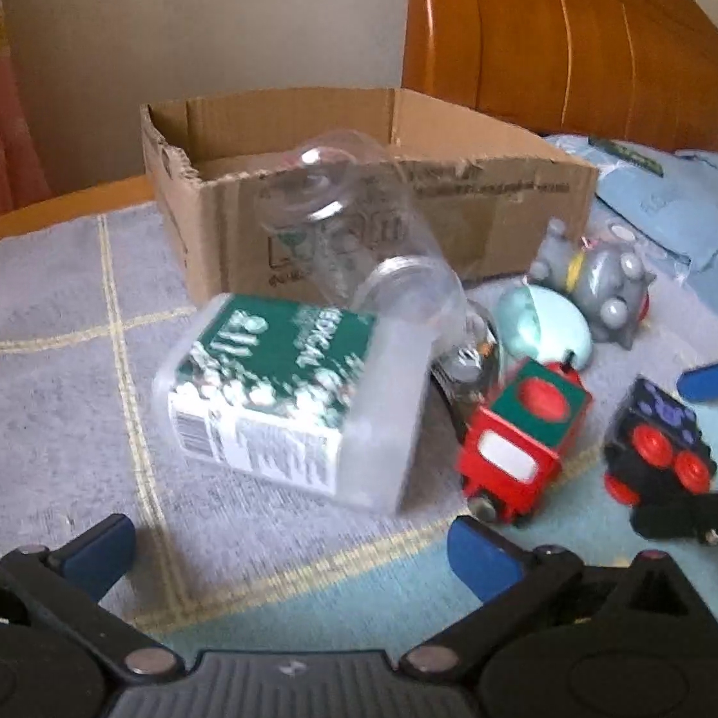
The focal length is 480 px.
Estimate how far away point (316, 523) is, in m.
0.15
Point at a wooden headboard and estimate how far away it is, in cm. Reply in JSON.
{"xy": [617, 55], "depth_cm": 68.9}
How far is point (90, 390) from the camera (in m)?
0.19
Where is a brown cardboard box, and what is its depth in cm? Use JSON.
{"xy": [488, 184], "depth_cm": 20.6}
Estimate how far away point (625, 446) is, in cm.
14.5
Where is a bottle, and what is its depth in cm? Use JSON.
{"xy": [288, 393], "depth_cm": 13.8}
